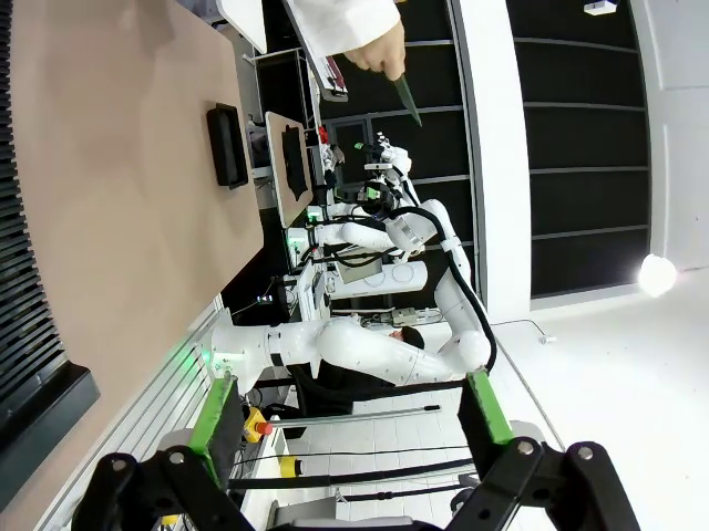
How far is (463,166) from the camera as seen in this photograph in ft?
15.125

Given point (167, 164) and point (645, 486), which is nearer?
point (167, 164)

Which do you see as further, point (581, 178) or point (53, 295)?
point (581, 178)

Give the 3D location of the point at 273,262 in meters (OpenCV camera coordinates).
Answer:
(-0.416, -0.046, 2.043)

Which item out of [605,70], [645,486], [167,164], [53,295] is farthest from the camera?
[605,70]

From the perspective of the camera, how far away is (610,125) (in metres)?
4.301

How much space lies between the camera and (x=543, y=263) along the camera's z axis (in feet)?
16.283

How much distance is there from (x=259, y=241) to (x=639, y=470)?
332.8 centimetres

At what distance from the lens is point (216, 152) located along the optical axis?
30.95 inches

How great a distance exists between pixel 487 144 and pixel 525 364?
2.516 metres

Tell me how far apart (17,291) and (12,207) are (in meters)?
0.070

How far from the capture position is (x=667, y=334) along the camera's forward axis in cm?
384.7

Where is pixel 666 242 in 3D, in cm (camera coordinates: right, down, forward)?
(434.6, -40.0, 437.6)

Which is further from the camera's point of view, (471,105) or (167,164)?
(471,105)

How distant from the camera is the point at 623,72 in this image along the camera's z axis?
403.6 centimetres

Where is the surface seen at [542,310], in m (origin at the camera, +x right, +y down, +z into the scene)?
(2.564, 0.527, 5.042)

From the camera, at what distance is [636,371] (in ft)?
11.311

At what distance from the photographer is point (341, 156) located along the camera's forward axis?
4.457m

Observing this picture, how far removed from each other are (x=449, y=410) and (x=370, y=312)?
1.886 meters

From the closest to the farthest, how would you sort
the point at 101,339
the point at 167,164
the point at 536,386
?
the point at 101,339 < the point at 167,164 < the point at 536,386

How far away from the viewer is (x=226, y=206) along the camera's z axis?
84.8 cm

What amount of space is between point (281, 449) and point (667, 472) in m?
3.116

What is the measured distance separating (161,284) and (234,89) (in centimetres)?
65.4
